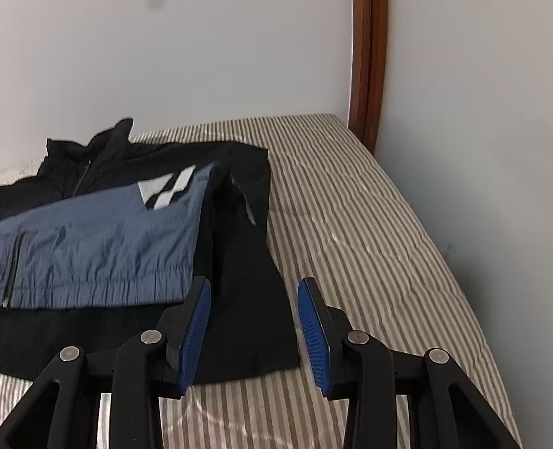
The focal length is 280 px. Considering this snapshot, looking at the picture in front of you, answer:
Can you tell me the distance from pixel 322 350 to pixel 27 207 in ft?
1.607

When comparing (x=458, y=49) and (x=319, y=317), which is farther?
(x=458, y=49)

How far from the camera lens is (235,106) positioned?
50.9cm

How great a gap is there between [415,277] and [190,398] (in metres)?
0.231

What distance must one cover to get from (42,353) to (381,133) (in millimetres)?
635

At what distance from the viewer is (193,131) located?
48.8 cm

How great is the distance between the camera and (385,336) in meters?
0.214

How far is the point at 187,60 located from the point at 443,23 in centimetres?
43.8

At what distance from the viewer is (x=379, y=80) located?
46.3 centimetres

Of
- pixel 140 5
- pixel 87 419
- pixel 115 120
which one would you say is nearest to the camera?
pixel 87 419

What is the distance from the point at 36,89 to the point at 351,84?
66.5 centimetres

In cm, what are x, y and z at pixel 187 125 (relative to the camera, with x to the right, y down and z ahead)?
(-17.5, -19.8, 51.3)

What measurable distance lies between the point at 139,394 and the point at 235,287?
6.45 inches

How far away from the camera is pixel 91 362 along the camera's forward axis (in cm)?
6.1

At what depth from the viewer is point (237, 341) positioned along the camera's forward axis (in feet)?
0.648

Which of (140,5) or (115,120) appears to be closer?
(140,5)

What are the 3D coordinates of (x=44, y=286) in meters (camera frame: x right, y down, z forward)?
(-0.223, 0.065, 0.197)

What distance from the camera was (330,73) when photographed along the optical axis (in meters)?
0.491

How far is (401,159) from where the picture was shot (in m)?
0.479

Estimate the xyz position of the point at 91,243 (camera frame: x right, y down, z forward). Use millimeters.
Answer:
(-163, 19, 208)

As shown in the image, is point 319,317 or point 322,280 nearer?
point 319,317

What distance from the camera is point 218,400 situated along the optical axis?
0.564ft

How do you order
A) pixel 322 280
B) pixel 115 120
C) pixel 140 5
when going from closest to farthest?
pixel 322 280
pixel 140 5
pixel 115 120
